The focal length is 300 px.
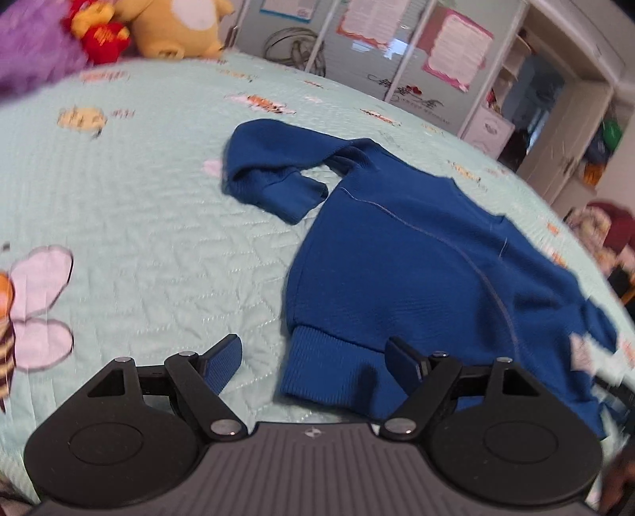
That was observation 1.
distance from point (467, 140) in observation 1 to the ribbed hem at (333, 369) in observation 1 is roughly 259 cm
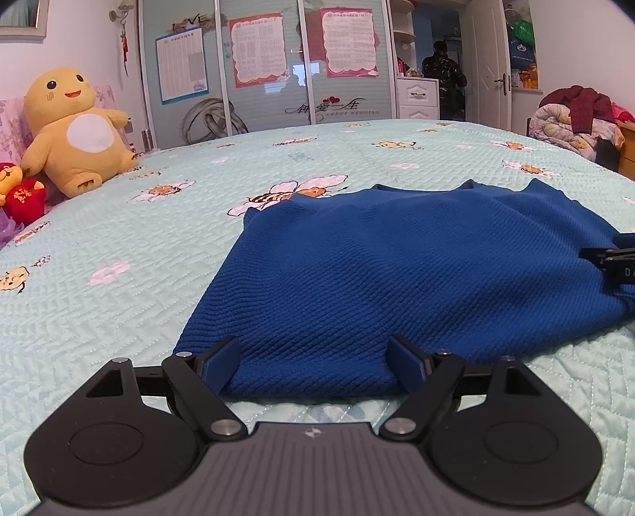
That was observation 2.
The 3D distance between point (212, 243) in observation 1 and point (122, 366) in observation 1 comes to 13 cm.
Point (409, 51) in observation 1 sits 174 cm from the camera.
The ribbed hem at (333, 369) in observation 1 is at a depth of 15 cm.
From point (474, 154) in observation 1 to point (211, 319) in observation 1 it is 139 cm.
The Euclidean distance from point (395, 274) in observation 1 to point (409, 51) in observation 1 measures 236 cm.
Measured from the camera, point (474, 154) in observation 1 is 114 cm away.
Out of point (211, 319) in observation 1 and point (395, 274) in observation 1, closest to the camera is point (211, 319) in observation 1.
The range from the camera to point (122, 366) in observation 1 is 8 cm.
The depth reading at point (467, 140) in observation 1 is 209 cm.
